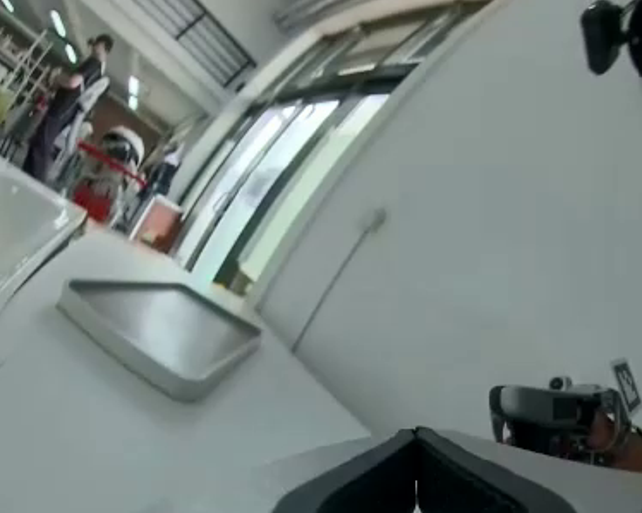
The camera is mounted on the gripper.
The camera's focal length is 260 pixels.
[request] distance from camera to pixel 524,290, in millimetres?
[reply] about 506 mm
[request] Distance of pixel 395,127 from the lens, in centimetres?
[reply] about 113.9 cm
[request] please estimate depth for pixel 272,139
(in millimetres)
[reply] about 2999 mm
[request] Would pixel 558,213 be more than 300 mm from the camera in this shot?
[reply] yep
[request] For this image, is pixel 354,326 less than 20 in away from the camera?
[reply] nope
